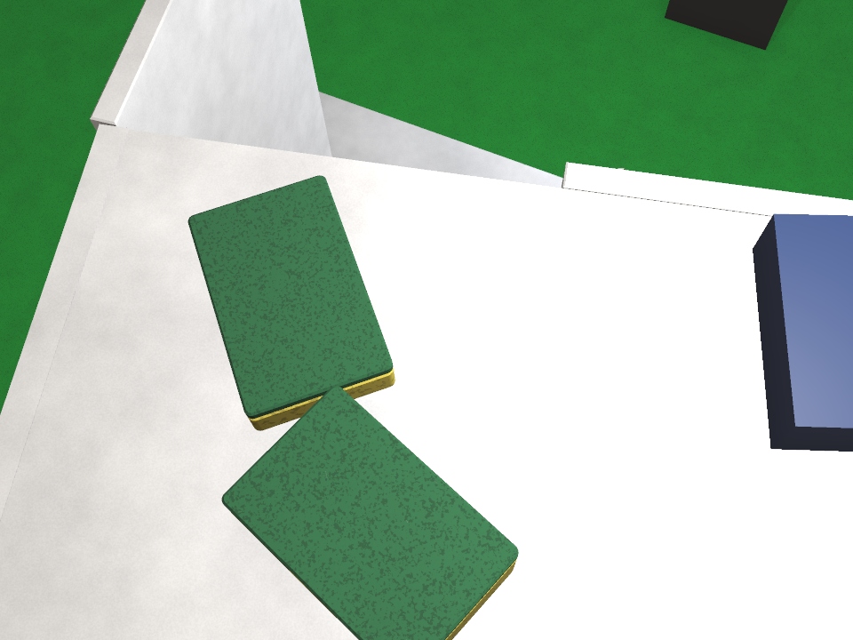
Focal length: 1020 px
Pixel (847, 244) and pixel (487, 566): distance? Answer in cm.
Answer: 20.3 centimeters
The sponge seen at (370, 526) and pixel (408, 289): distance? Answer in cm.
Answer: 12.1 centimeters
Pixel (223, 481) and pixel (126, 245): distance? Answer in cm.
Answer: 12.3 centimeters
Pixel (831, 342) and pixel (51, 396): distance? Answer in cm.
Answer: 33.0 centimeters
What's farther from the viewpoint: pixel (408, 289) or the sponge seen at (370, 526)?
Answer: I'd go with pixel (408, 289).
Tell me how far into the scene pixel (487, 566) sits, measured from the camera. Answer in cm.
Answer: Close to 37.8 centimeters.
